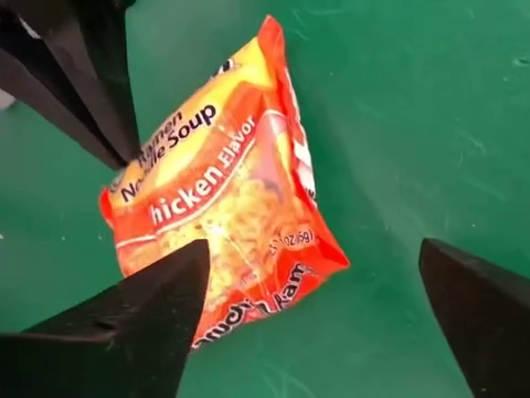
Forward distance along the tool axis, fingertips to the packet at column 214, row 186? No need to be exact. 5 cm
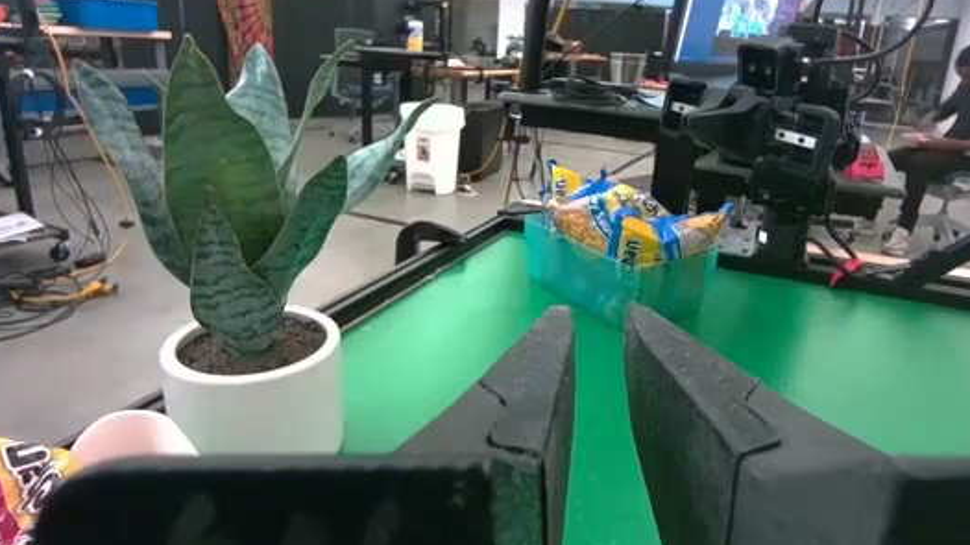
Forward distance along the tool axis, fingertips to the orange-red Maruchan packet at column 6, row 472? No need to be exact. 7 cm
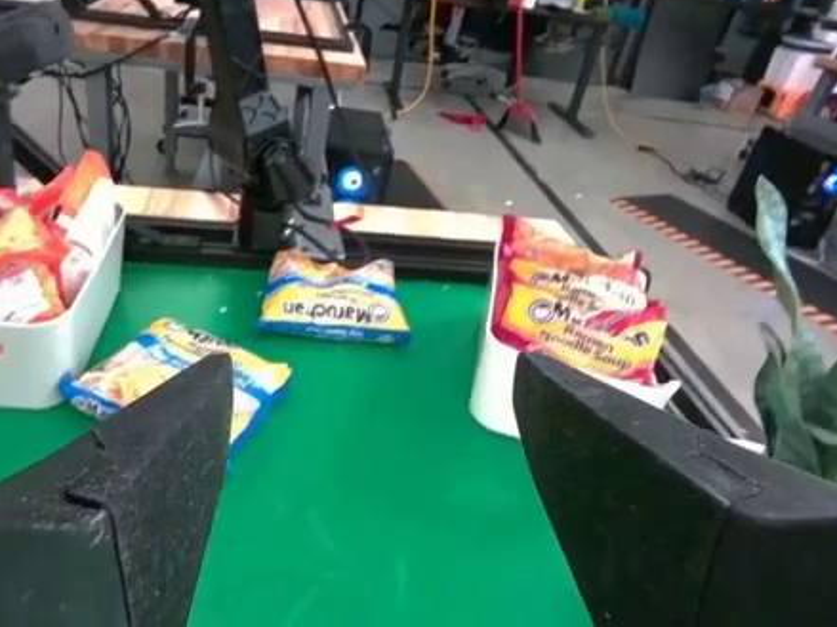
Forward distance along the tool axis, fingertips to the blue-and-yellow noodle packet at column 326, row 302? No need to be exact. 41 cm
